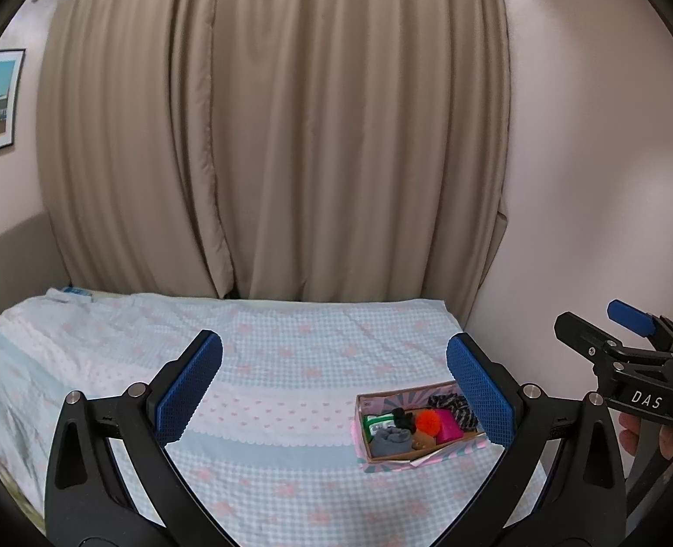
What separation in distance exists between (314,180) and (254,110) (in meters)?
0.29

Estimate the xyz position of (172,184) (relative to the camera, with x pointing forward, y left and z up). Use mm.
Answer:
(678, 504, 270)

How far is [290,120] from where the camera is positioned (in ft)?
2.18

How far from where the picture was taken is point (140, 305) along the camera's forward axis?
914 mm

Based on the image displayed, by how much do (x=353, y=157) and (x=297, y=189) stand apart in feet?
0.66

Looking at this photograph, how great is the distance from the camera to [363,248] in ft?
3.01

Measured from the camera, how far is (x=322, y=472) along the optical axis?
0.48 metres

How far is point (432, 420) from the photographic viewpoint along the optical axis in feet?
1.82

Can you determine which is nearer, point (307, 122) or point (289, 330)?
point (307, 122)

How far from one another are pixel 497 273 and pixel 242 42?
1.20 meters

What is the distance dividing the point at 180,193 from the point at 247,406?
0.66 m

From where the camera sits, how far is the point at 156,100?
0.53 metres

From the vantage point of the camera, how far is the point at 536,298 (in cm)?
69.3

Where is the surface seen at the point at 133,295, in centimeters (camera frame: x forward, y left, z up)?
(94.4, 90.4, -11.0)

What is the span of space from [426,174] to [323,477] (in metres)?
0.90

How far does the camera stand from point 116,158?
0.61m

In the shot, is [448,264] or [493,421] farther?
[448,264]

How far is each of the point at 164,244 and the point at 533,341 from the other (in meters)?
1.30

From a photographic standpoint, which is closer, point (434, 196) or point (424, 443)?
point (424, 443)

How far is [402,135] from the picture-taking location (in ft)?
2.36

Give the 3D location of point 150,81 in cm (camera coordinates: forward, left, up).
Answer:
(49.5, 55.8, 56.8)

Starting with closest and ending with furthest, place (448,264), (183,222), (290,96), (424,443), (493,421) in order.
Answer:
(493,421), (424,443), (290,96), (183,222), (448,264)

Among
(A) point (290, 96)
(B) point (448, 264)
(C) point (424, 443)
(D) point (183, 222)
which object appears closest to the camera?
(C) point (424, 443)
